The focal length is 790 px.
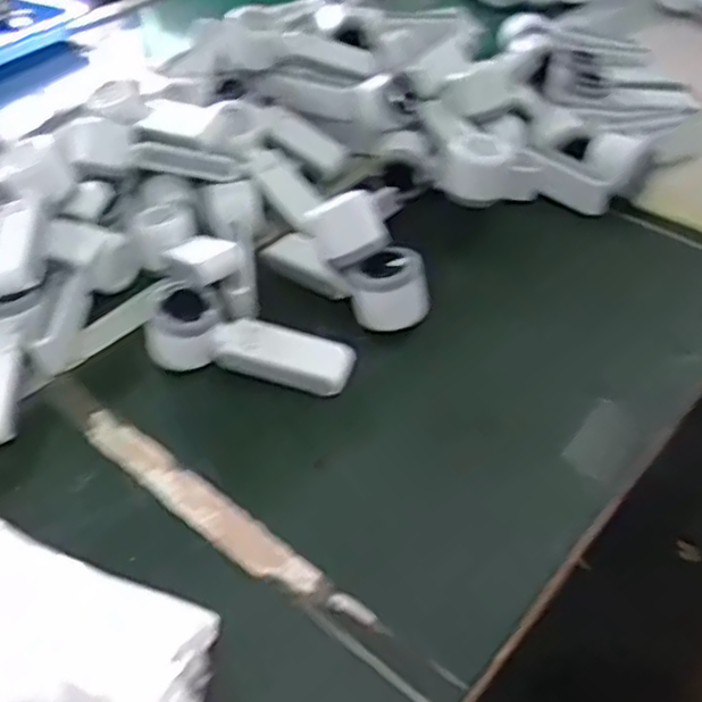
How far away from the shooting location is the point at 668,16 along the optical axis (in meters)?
1.17

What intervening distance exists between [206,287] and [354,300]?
0.13 meters

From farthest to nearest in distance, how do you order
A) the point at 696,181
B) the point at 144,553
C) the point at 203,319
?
the point at 696,181
the point at 203,319
the point at 144,553

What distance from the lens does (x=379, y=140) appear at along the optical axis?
0.85 meters

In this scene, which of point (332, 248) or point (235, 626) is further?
point (332, 248)

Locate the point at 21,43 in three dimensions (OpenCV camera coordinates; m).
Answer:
(-0.516, -0.481, 1.187)

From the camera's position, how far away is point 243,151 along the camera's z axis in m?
0.79

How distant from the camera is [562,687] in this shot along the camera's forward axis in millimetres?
1112

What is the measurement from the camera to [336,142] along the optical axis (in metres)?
0.86

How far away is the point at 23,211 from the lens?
66.9cm

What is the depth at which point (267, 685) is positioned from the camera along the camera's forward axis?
47.6 centimetres

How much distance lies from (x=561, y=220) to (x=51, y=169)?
1.672 feet

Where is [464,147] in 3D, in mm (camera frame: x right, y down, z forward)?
(112, -203, 781)

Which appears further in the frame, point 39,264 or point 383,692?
point 39,264

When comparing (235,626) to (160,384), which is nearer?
(235,626)

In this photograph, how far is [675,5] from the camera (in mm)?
1143

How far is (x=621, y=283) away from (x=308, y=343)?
34.7 centimetres

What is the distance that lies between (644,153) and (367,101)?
283 mm

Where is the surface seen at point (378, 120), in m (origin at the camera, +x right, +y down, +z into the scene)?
(0.029, -0.245, 0.831)

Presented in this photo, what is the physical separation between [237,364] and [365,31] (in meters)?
0.46

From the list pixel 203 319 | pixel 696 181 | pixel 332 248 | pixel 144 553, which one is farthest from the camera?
pixel 696 181

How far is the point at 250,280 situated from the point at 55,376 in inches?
7.38

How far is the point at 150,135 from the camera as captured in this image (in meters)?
0.77
